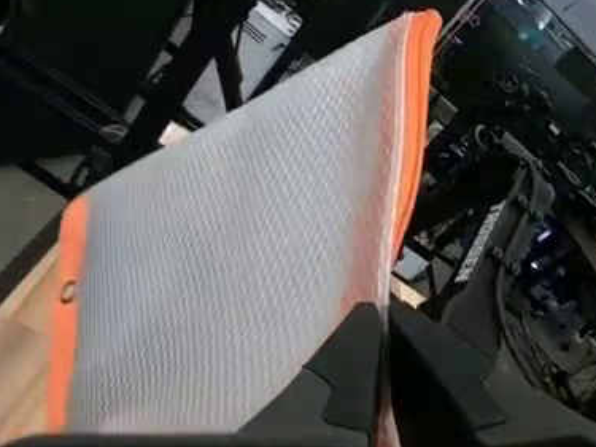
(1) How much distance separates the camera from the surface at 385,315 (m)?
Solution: 0.097 m.
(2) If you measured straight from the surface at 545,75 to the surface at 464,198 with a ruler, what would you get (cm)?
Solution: 310.1 cm
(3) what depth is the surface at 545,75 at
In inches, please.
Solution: It's roughly 125.6 in from the lens.
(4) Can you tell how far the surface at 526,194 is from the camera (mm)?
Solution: Estimated at 480 mm.
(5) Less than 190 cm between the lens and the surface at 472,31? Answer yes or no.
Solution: No
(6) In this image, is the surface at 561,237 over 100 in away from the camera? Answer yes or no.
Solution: Yes
